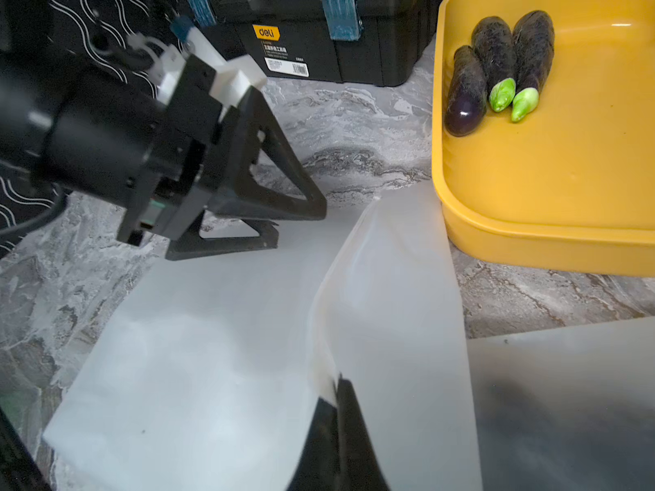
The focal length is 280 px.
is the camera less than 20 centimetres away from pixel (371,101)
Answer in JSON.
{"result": false}
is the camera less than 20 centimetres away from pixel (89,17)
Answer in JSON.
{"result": false}
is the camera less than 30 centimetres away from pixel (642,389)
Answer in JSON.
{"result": true}
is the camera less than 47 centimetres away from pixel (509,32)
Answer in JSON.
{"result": true}
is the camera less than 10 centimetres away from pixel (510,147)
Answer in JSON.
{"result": false}
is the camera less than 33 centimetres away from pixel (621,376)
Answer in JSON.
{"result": true}
